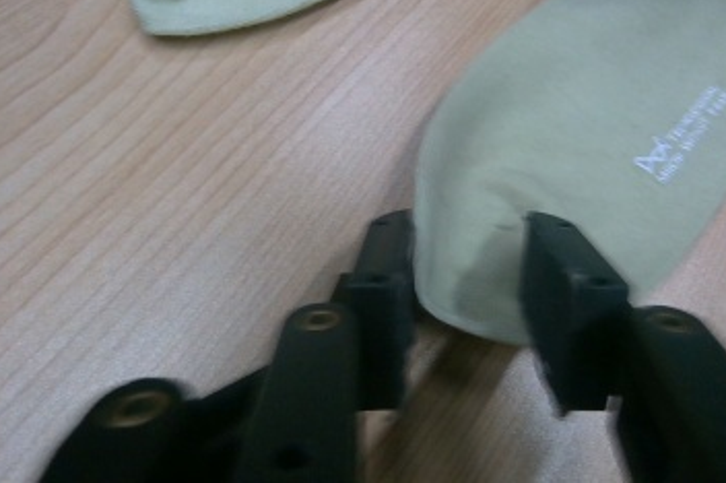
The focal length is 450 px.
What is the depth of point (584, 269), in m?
0.074
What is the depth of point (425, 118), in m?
0.128
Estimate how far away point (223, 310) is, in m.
0.106
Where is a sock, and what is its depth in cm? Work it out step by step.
Location: (599, 120)
Endpoints: (505, 36), (716, 206)
Apparent size = √((716 - 505)² + (206 - 36)²) = 271 px
True size ≈ 7.5 cm
Distance from the camera = focal length × true size / apparent size = 450 × 7.5 / 271 = 12.5 cm
